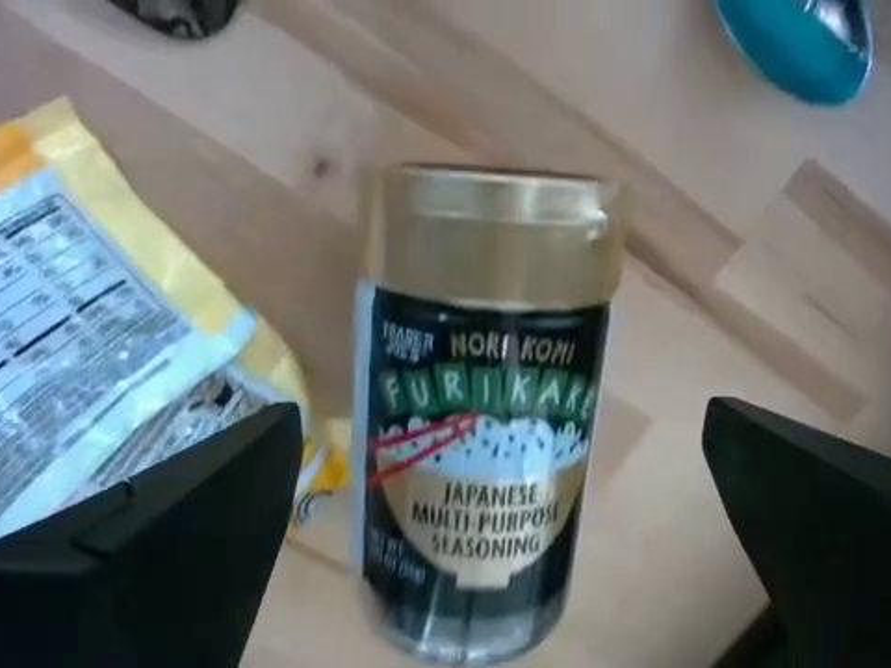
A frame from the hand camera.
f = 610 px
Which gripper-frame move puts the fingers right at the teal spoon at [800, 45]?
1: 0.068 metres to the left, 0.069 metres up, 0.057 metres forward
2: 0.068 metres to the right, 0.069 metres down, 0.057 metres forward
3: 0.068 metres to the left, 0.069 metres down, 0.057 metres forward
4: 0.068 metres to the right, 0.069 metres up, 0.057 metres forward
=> 4: 0.068 metres to the right, 0.069 metres up, 0.057 metres forward
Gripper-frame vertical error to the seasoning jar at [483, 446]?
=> 0.010 metres down
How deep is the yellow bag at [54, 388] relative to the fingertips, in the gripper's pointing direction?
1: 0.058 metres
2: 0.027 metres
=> 2: 0.027 metres
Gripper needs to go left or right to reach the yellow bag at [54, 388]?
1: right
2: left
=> 2: left
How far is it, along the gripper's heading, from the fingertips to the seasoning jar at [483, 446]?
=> 0.012 metres
